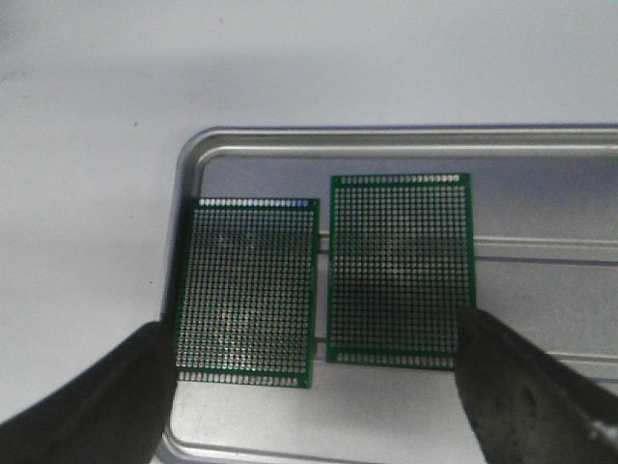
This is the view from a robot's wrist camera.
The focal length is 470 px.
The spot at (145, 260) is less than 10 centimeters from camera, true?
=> Nope.
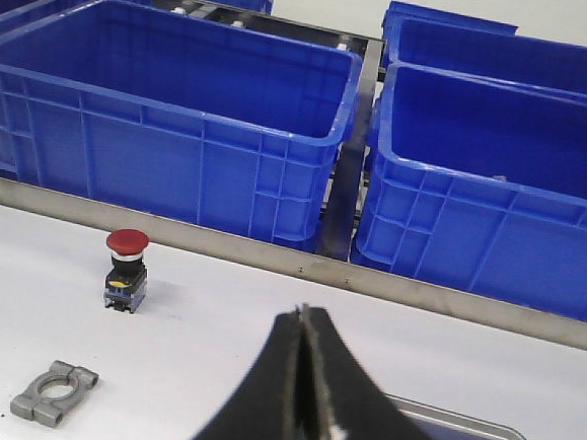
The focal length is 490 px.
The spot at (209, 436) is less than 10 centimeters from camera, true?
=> Yep.
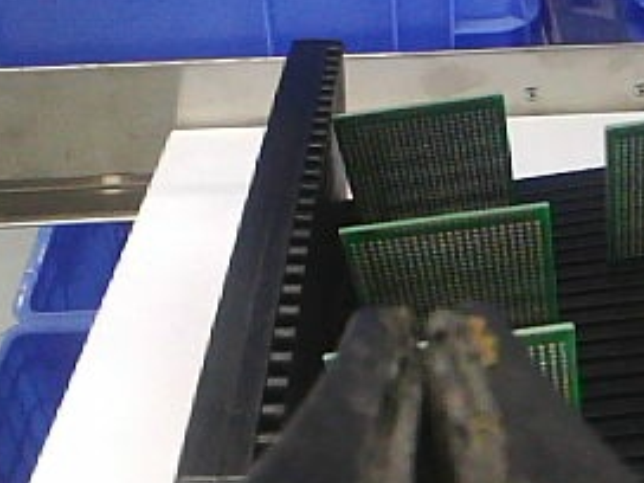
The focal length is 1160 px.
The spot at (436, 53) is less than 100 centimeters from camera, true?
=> Yep.
